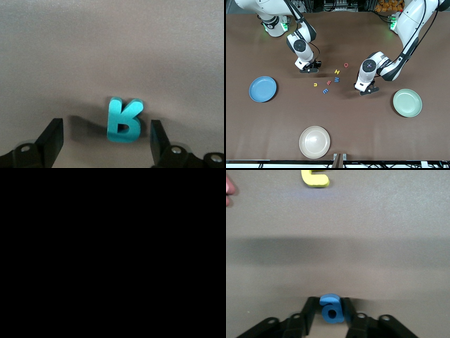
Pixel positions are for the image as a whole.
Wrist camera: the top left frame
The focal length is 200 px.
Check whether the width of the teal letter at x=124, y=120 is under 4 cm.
Yes
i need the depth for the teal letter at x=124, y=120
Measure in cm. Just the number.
15.0
